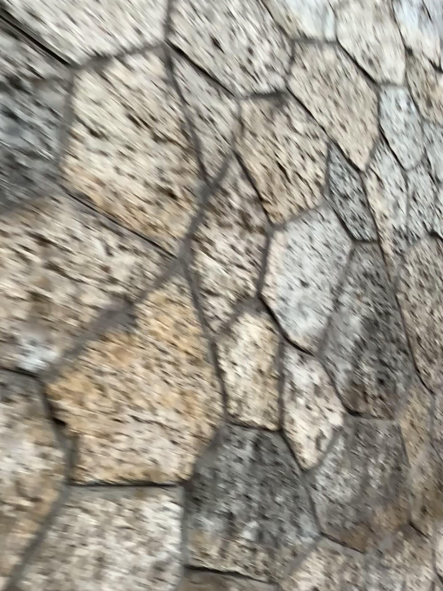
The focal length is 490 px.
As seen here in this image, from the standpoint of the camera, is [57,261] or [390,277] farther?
[390,277]

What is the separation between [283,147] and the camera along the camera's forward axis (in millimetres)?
1466

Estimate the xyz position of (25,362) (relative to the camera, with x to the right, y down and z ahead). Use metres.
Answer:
(-0.37, 0.14, 0.94)

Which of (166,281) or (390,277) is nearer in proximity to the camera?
(166,281)

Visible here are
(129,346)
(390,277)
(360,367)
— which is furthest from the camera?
(390,277)

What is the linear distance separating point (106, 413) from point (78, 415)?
6 cm

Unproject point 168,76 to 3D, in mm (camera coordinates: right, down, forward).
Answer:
(-128, -522, 1210)

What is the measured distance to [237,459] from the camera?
1.28m

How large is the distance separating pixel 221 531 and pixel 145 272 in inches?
26.5

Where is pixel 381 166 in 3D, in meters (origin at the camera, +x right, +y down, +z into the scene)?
(0.59, -0.45, 1.81)

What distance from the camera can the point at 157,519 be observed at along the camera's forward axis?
3.66ft

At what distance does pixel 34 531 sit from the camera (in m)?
0.94

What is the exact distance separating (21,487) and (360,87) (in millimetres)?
1617

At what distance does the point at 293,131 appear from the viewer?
4.92 feet

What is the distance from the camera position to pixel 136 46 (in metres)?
1.15

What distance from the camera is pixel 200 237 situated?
49.0 inches

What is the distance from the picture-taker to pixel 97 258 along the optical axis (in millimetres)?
1060

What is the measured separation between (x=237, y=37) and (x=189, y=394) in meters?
0.98

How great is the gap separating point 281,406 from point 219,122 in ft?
2.61

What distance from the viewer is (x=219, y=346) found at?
127cm

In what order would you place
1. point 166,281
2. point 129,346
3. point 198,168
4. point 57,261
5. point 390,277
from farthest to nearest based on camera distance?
point 390,277
point 198,168
point 166,281
point 129,346
point 57,261

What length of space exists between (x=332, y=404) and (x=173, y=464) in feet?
1.98

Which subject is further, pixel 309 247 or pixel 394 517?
pixel 394 517
